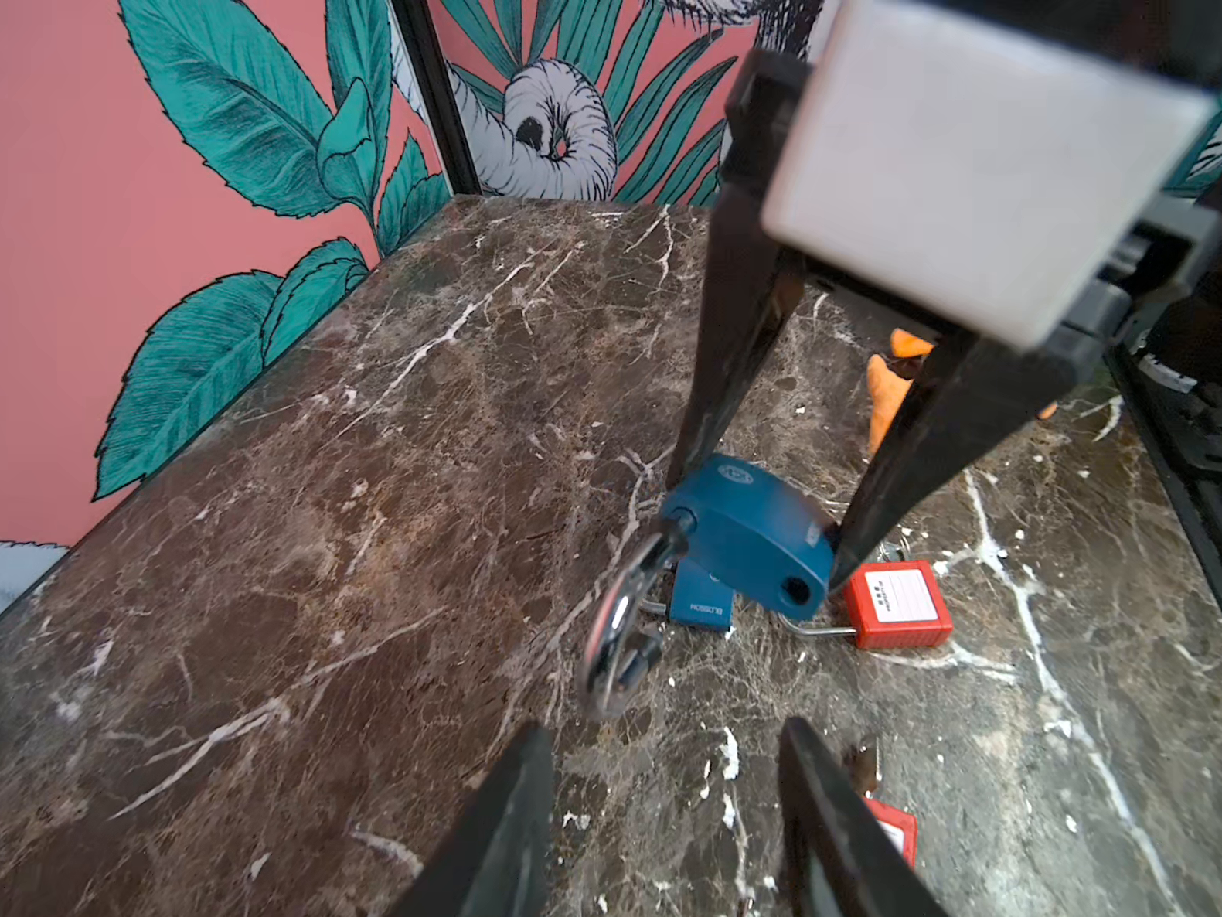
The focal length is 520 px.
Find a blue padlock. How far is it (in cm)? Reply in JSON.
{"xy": [760, 536], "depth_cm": 12.4}
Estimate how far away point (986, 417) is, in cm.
11.0
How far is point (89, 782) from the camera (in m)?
0.264
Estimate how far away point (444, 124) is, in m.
0.701
